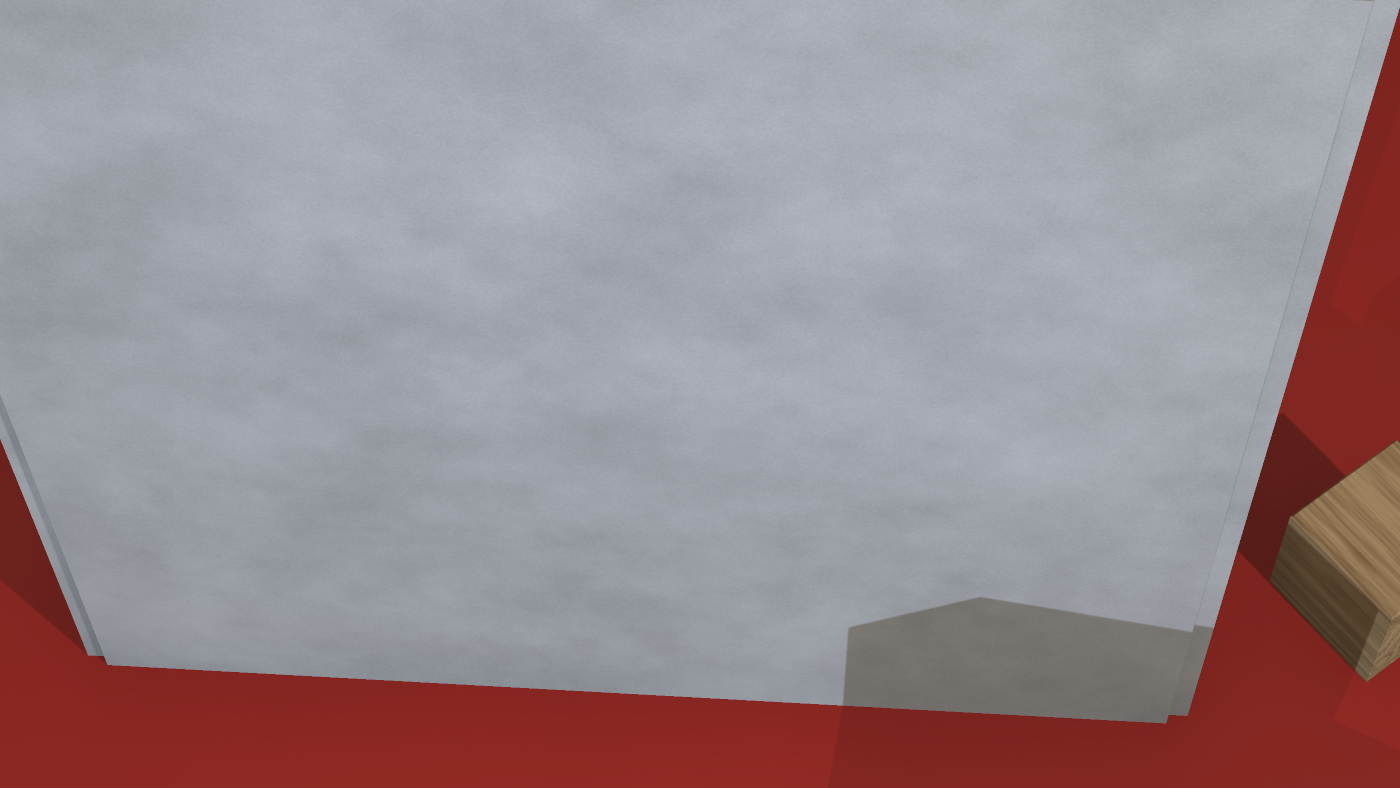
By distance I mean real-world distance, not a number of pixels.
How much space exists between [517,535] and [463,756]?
4.98 inches

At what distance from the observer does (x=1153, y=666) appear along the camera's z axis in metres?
1.111

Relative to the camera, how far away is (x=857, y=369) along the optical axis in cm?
94.9

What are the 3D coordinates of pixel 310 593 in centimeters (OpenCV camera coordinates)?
(-13.6, 7.0, 110.4)

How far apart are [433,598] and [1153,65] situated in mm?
392

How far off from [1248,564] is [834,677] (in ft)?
0.553

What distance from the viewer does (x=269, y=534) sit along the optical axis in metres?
1.067

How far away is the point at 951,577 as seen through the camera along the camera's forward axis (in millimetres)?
1062

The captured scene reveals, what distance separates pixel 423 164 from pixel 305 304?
0.087m

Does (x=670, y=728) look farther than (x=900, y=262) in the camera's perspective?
Yes

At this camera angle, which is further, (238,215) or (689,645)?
(689,645)

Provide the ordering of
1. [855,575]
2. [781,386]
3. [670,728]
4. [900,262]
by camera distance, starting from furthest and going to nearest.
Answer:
1. [670,728]
2. [855,575]
3. [781,386]
4. [900,262]

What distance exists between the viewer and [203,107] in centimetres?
85.2

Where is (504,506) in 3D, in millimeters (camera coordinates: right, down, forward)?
(-64, 37, 1039)

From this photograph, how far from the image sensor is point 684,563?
3.498 ft

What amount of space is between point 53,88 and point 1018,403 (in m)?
0.304

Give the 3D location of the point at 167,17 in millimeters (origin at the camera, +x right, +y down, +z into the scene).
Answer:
(-138, -97, 818)

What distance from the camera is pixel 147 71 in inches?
33.04

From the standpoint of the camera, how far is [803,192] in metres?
0.869

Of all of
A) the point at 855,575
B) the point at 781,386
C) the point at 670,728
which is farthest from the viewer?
the point at 670,728

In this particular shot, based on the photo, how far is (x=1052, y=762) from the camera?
114.4 cm

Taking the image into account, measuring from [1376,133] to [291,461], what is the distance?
49.9cm

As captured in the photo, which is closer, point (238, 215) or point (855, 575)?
point (238, 215)
